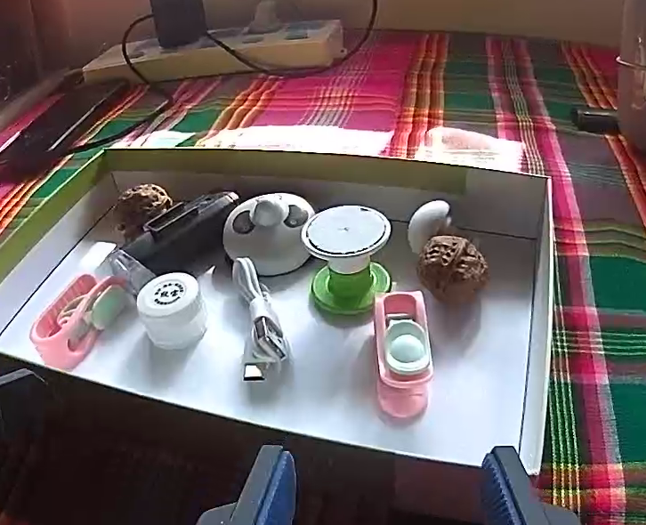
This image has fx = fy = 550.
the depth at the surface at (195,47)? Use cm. Roughly 47.9 cm from the viewpoint.
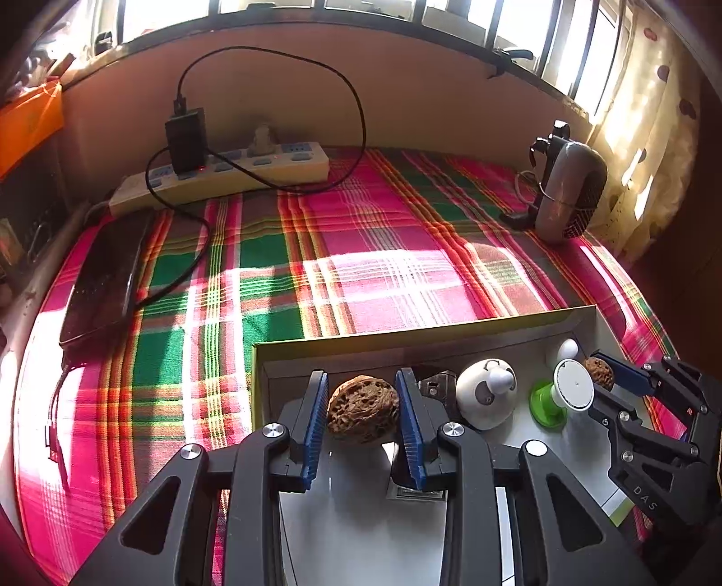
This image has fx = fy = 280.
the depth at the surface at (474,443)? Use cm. Roughly 6.8 cm from the viewpoint.
